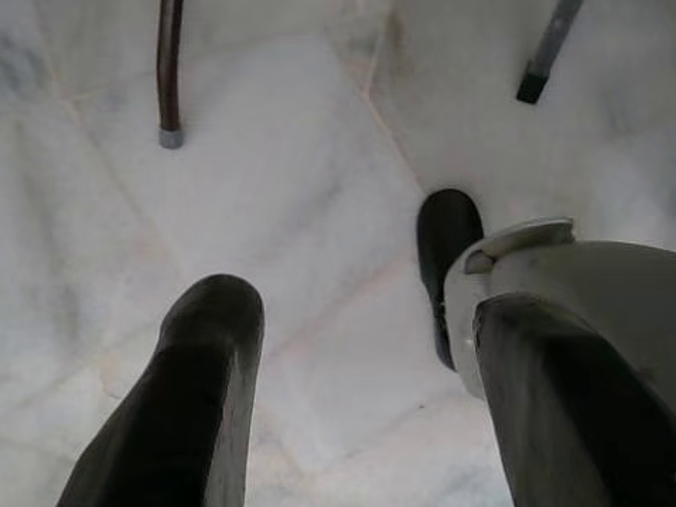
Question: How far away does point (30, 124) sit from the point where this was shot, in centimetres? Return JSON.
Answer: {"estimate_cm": 66.6}

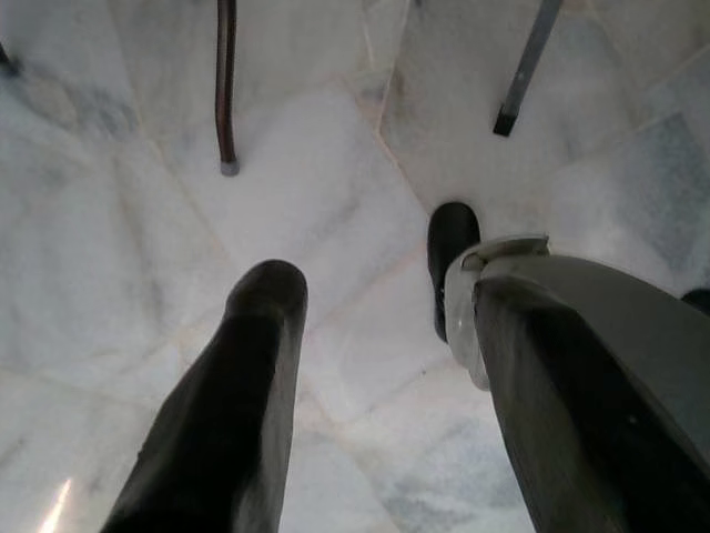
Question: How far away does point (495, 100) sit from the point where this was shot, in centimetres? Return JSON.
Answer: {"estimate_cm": 59.7}

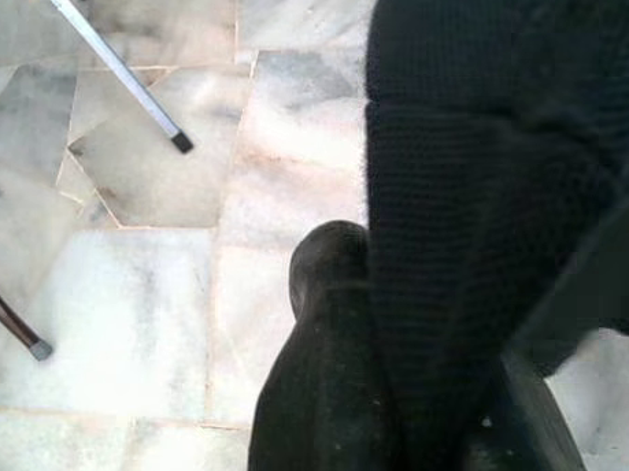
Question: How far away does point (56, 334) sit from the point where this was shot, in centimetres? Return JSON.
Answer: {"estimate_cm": 87.6}

